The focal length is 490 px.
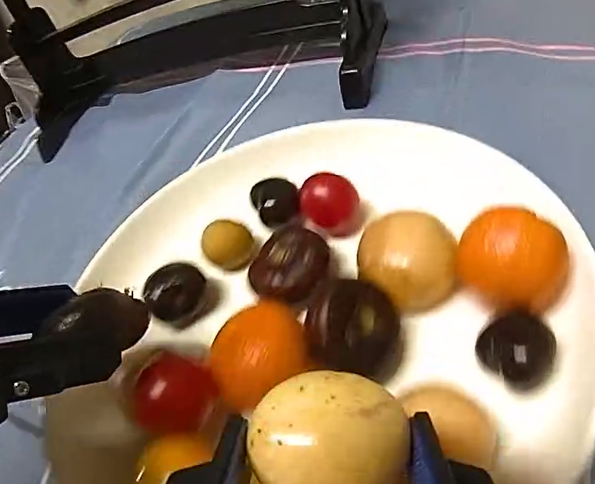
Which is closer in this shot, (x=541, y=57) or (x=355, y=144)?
(x=355, y=144)

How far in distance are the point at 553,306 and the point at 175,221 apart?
20.7 cm

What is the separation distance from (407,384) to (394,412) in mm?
94

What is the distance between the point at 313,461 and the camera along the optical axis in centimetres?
9.4

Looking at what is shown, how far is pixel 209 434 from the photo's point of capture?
0.179 meters

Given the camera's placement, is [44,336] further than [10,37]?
No

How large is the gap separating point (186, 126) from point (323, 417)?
0.345 meters

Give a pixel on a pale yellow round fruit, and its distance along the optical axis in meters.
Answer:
(327, 444), 0.094 meters

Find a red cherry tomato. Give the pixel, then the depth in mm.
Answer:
(329,201), 241 mm

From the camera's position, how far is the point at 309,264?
0.723 feet

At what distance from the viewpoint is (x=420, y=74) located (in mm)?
343

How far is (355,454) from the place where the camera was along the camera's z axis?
0.304 feet

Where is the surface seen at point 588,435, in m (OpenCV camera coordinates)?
(0.093, 0.060, 0.128)

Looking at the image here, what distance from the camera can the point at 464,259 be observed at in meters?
0.188

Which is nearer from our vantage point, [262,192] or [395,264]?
[395,264]

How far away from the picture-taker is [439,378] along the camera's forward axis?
0.186 meters

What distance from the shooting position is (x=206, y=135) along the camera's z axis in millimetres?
380

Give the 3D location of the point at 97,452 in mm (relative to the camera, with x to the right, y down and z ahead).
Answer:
(-94, 94, 197)

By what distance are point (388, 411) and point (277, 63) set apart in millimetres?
396
